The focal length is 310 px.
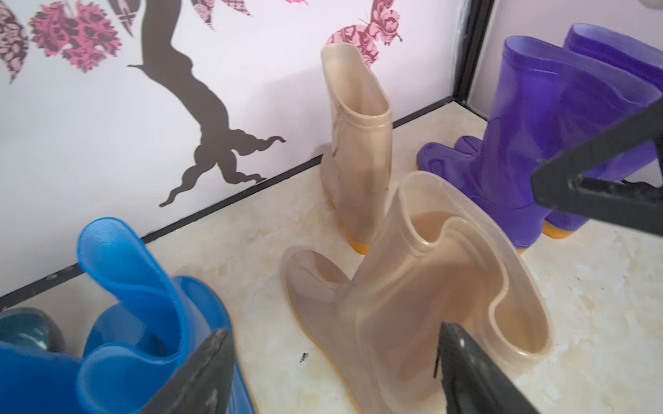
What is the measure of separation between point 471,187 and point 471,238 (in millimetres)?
309

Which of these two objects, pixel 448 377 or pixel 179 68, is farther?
pixel 179 68

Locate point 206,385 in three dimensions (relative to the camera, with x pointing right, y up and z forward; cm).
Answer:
(-3.2, -4.2, 8.2)

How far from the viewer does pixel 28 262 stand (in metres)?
0.49

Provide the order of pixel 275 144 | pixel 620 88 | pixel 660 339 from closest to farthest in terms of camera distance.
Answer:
pixel 620 88 < pixel 660 339 < pixel 275 144

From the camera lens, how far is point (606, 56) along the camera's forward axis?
0.34m

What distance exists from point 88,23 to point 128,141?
0.16 meters

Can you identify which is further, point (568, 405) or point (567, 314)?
point (567, 314)

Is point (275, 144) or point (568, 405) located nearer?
point (568, 405)

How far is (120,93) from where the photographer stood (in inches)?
16.41

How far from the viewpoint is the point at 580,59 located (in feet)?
1.07

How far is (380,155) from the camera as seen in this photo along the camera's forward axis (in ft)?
1.08

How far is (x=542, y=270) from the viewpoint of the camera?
1.547 ft

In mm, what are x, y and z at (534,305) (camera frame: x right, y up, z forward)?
(118, -53, 186)

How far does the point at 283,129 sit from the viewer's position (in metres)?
0.60

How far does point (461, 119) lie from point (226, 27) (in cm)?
53.8

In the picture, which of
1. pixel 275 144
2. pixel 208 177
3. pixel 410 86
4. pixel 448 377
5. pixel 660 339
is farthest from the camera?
pixel 410 86

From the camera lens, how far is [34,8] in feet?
1.05

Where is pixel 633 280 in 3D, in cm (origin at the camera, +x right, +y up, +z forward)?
(43.5, -9.7, 45.6)

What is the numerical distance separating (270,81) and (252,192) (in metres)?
0.21

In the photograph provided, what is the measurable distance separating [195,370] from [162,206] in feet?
1.81

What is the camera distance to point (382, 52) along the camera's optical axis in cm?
62.3

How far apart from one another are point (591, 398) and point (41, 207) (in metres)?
0.76
